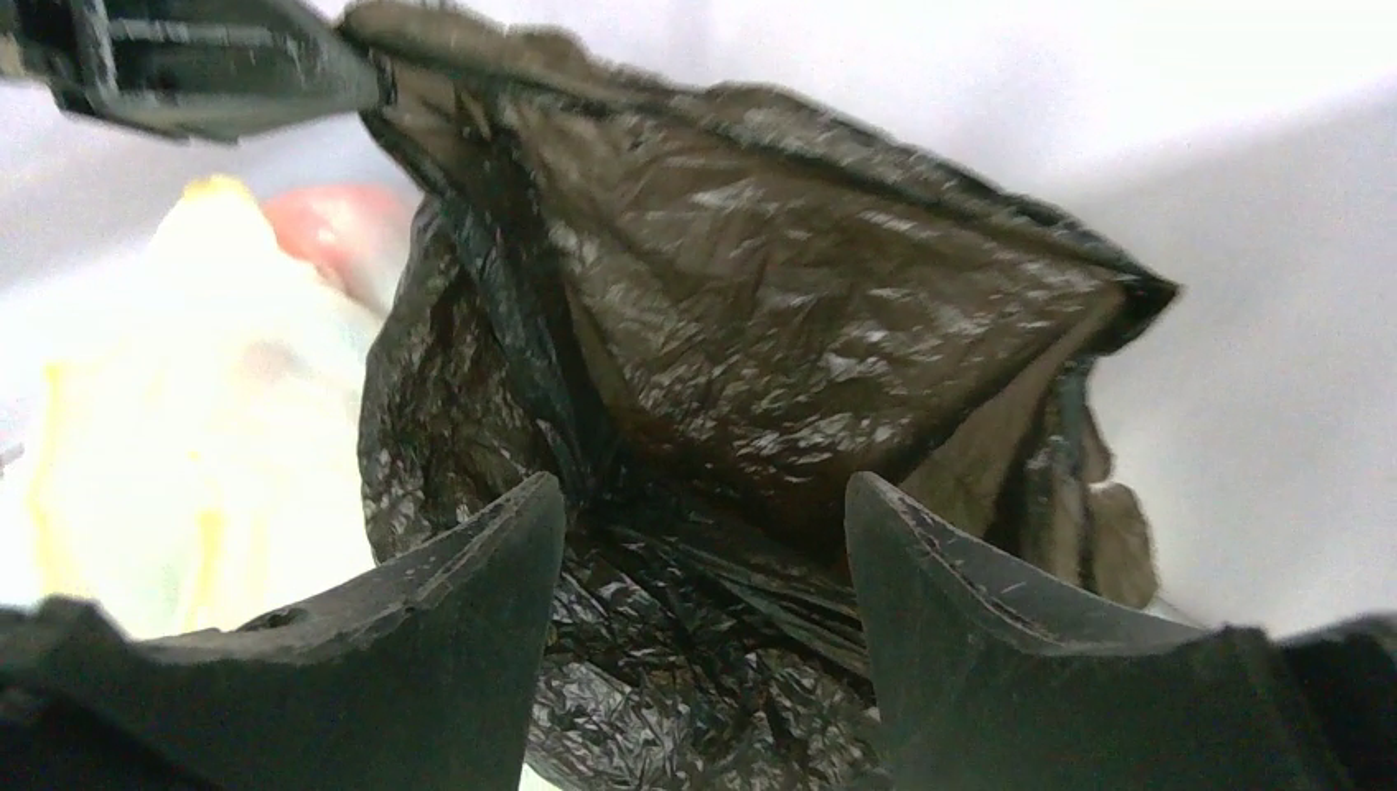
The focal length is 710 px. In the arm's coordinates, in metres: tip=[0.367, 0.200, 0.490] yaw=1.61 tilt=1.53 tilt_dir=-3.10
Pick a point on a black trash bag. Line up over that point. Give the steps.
Black trash bag: pixel (735, 308)
Where the gripper would land: (682, 672)
Offset right in the image ≈ 0.018 m
Offset up in the image ≈ 0.130 m
Image right, in the arm's axes = (cos(yaw), sin(yaw)) = (cos(1.61), sin(1.61)) = (-0.039, 0.999)
Image up, in the arm's axes = (-sin(yaw), cos(yaw)) = (-0.999, -0.039)
Move = offset right × image right + offset up × image up = 0.018 × (-0.039, 0.999) + 0.130 × (-0.999, -0.039) = (-0.131, 0.013) m
Goal = tip + move = (0.367, 0.200) + (-0.131, 0.013) = (0.236, 0.213) m
Distance to move = √((-0.131)² + 0.013²) = 0.132 m
Lined up already (within 0.02 m)? 0.132 ≥ 0.02, so no
